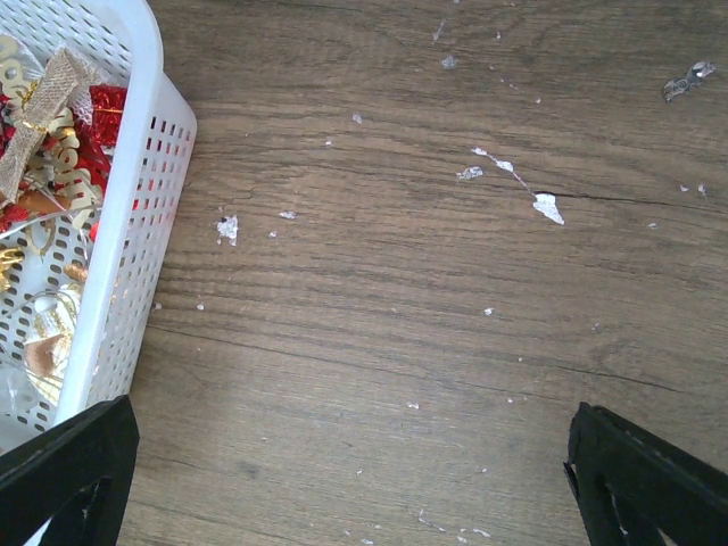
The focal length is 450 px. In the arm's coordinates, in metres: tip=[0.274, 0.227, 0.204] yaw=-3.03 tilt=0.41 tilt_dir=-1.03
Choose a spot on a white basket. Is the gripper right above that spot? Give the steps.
White basket: pixel (115, 31)
Where the gripper would land: (421, 308)
Error right in the image ≈ -0.139 m
Error up in the image ≈ 0.141 m
Image right, in the arm's axes = (cos(yaw), sin(yaw)) = (cos(-3.03), sin(-3.03)) = (-0.994, -0.111)
Image up, in the arm's axes = (-sin(yaw), cos(yaw)) = (0.111, -0.994)
Move = error right × image right + error up × image up = -0.139 × (-0.994, -0.111) + 0.141 × (0.111, -0.994) = (0.154, -0.125) m
Target = tip + move = (0.274, 0.227) + (0.154, -0.125) = (0.428, 0.102) m
Distance to move = √(0.154² + (-0.125)²) = 0.198 m
Lined up (within 0.02 m)? 0.198 ≥ 0.02, so no
